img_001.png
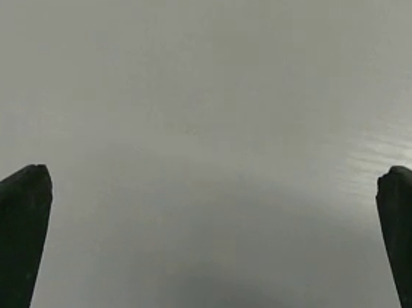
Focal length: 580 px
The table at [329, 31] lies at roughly 31 cm from the camera.
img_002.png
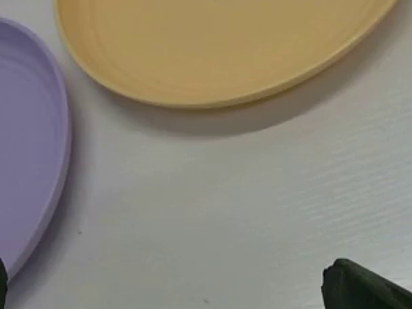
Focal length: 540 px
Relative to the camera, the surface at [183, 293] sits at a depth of 24 cm.
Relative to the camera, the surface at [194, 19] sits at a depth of 30 cm.
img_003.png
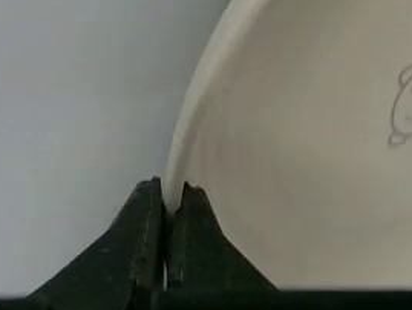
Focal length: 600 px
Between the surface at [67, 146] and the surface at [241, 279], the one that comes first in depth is the surface at [241, 279].
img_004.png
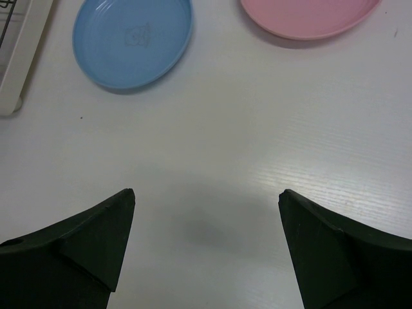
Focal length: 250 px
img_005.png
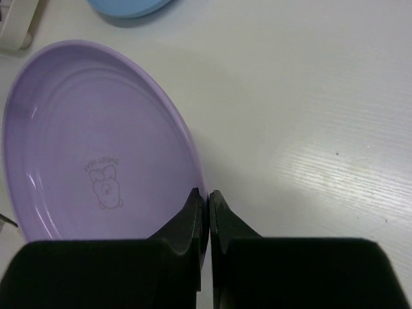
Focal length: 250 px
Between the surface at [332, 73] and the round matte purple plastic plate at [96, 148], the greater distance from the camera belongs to the surface at [332, 73].
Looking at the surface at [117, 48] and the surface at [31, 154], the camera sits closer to the surface at [31, 154].
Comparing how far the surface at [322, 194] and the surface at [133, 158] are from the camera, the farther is the surface at [322, 194].
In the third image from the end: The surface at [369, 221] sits 19 cm from the camera.
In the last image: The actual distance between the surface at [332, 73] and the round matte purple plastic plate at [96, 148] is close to 24 cm.
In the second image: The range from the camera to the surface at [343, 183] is 24 cm.
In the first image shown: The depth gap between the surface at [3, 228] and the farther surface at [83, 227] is 22 cm.
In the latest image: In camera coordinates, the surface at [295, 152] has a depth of 27 cm.
